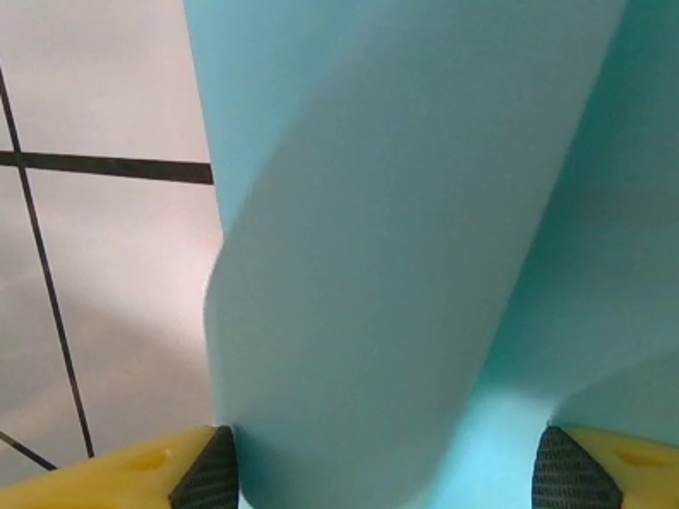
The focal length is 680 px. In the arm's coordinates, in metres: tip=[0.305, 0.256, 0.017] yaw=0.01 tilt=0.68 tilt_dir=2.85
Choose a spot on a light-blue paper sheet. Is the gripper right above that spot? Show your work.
Light-blue paper sheet: pixel (405, 36)
Where the gripper would land: (414, 441)
Gap right in the picture: about -0.001 m
Gap up in the picture: about 0.056 m
Picture right, in the arm's axes = (cos(yaw), sin(yaw)) = (cos(0.01), sin(0.01)) = (1.000, 0.010)
Picture up, in the arm's axes = (-sin(yaw), cos(yaw)) = (-0.010, 1.000)
Move = gap right * picture right + gap up * picture up = -0.001 * (1.000, 0.010) + 0.056 * (-0.010, 1.000) = (-0.002, 0.056) m
New position = tip + move = (0.305, 0.256) + (-0.002, 0.056) = (0.303, 0.312) m
Distance to move = sqrt((-0.002)^2 + 0.056^2) = 0.056 m
Lined up (within 0.02 m)? 0.056 >= 0.02, so no
